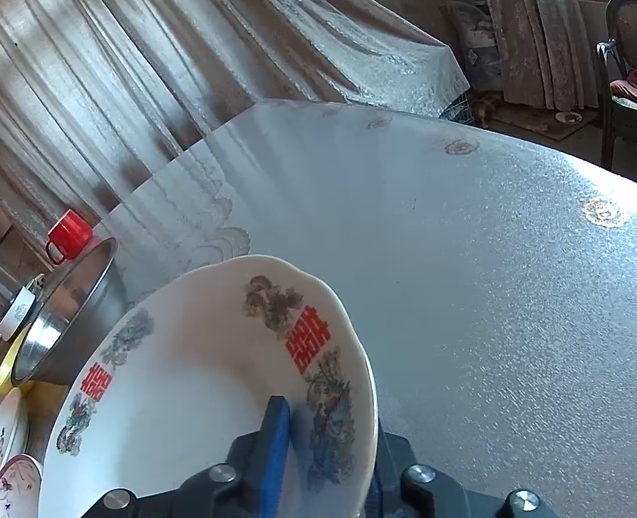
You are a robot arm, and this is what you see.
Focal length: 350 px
[request] Find the table. Give the pixel, then the depth in m.
[reply] (527, 258), 0.148 m
[request] distance from pixel (368, 165) to pixel (80, 206) in m? Tell me briefly.
[reply] Roughly 1.853 m.
[request] Let me know the depth of the red-character plate at (191, 400). Report lengths in m. Answer in a sentence.
[reply] It's about 0.155 m away.
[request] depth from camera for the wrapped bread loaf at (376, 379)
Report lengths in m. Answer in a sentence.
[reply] I don't see the wrapped bread loaf anywhere in the frame.
